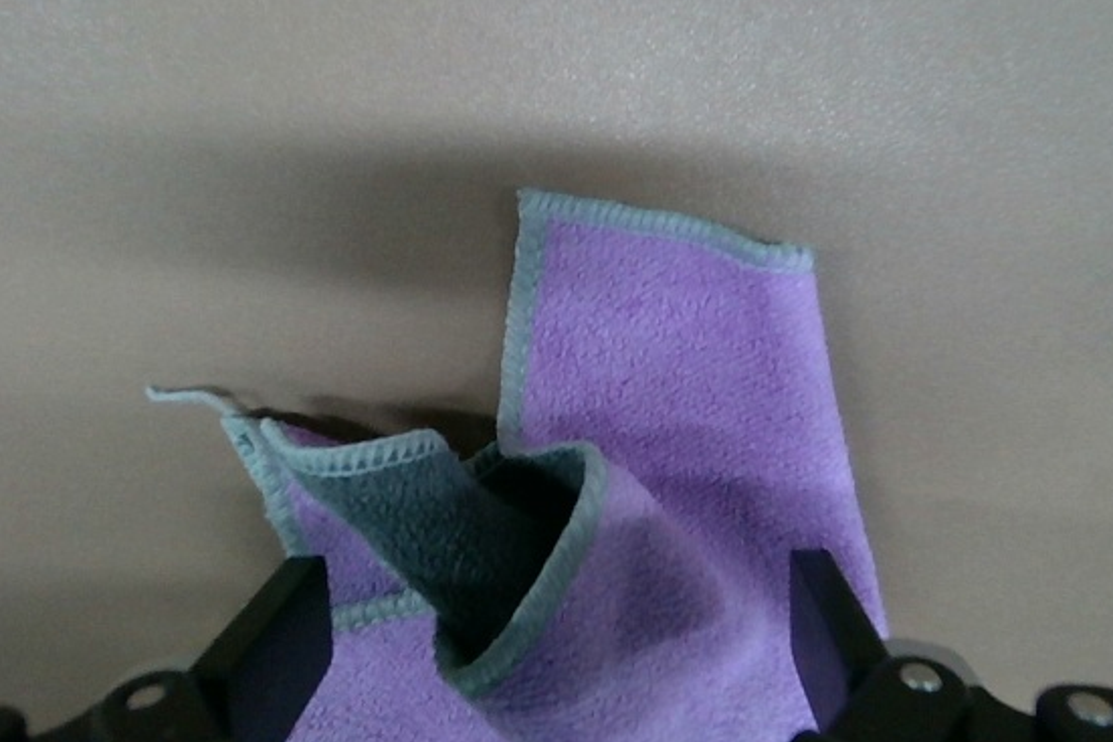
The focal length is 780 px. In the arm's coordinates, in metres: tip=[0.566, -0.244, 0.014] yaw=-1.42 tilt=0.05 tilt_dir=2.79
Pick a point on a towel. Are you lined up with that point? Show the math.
Towel: pixel (572, 593)
Where the gripper would land: (563, 562)
Gap right in the picture ≈ 0.004 m
Gap up in the picture ≈ 0.007 m, after correcting for the viewing angle (in raw pixels, the point is below the landing spot)
Picture right, in the arm's axes = (cos(yaw), sin(yaw)) = (cos(-1.42), sin(-1.42)) = (0.150, -0.989)
Picture up, in the arm's axes = (-sin(yaw), cos(yaw)) = (0.989, 0.150)
Move = gap right × picture right + gap up × picture up = 0.004 × (0.150, -0.989) + 0.007 × (0.989, 0.150) = (0.008, -0.003) m
Goal = tip + move = (0.566, -0.244) + (0.008, -0.003) = (0.574, -0.247) m
Distance to move = √(0.008² + (-0.003)²) = 0.009 m
Lined up (within 0.02 m)? 0.009 < 0.02, so yes
